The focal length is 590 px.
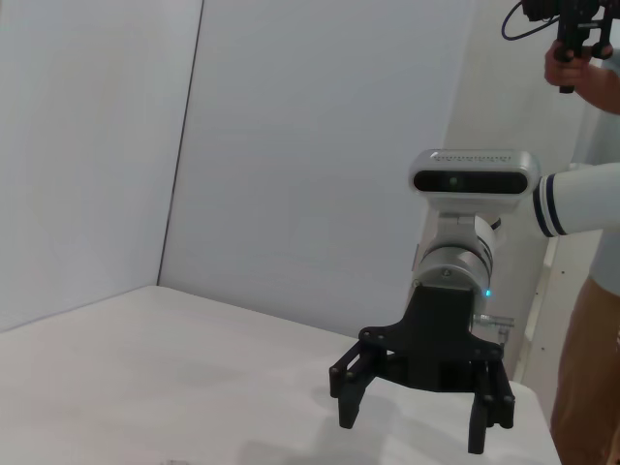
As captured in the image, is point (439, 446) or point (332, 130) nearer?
point (439, 446)

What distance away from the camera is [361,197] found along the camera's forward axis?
0.911 metres

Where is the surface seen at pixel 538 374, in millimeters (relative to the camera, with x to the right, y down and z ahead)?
(700, 416, 1778)

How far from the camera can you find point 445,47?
866 millimetres

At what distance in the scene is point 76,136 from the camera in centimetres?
70.3

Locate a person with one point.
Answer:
(591,291)

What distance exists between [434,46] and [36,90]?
1.788ft

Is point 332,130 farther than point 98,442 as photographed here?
Yes

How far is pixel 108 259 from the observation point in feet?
2.719

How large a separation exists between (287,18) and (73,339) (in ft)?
1.825

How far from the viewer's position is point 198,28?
932 millimetres

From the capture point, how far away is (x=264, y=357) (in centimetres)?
74.5

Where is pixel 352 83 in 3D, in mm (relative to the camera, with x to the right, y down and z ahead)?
(74, -230, 897)

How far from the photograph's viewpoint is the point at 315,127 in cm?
91.5

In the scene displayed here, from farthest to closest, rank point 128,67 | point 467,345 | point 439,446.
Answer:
point 128,67, point 439,446, point 467,345

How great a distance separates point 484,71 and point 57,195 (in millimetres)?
1374

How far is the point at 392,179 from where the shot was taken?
899 millimetres

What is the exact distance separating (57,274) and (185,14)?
0.431 metres
